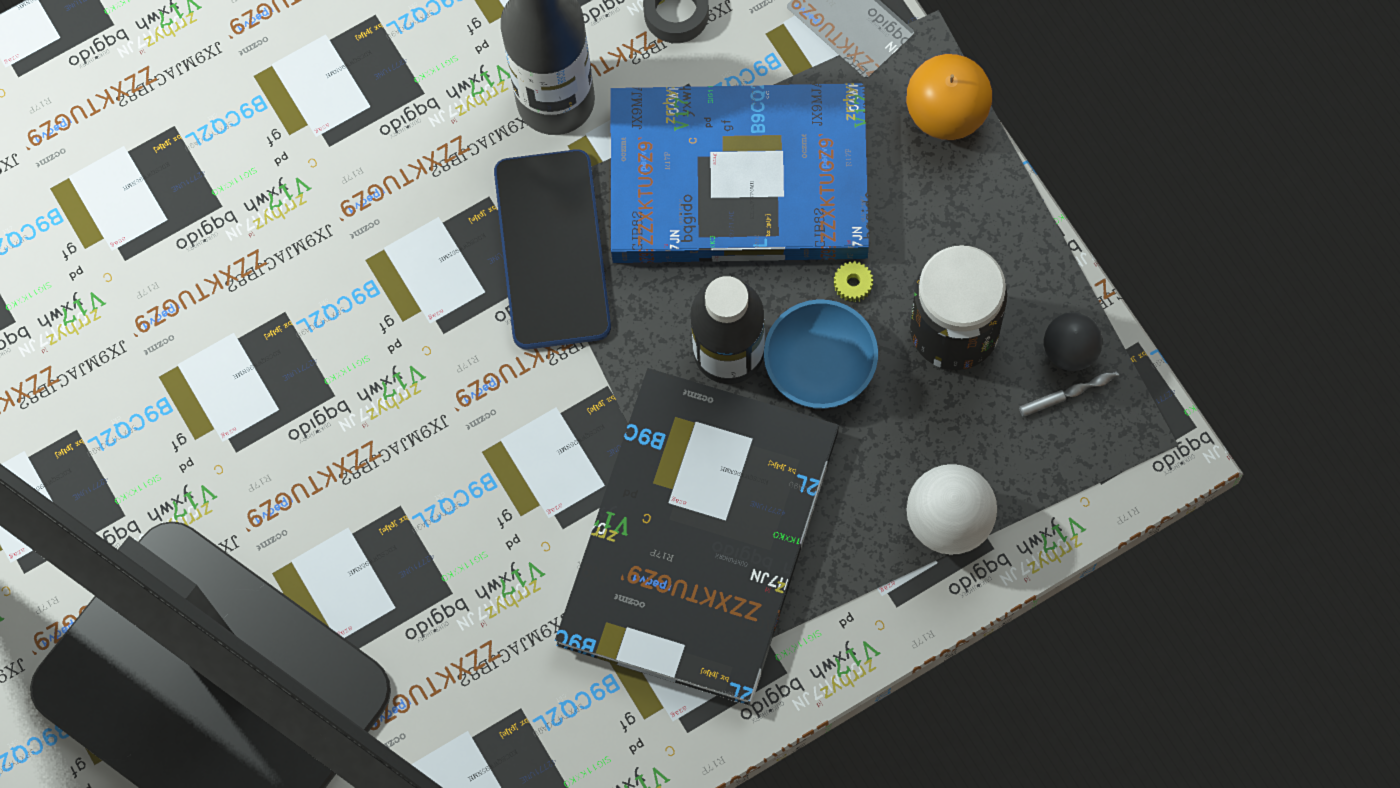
Q: From where this photo was taken, how far away is the card at (855, 29) in feet? No need to be exact.
A: 8 feet.
Q: How far back from the lens is the bottle at (728, 330) in feet? No need to be exact.
A: Depth: 7 feet.
Q: Estimate, in the real 3D scene, the distance from the card at (855, 29) to the ball at (1073, 341). Report lengths in feet. No need to be exact.
A: About 1 foot.
Q: Along the viewing direction, how far away is the gear at (851, 290) in feet? No need to be exact.
A: The camera is 7 feet from the gear at (851, 290).
Q: How far does the ball at (1073, 341) lie from the point of view of this shot in feet? No need to be exact.
A: Maybe 7 feet.
Q: Less than 3 feet from the camera: is that where the surface at (49, 677) is? Answer yes or no.
A: no
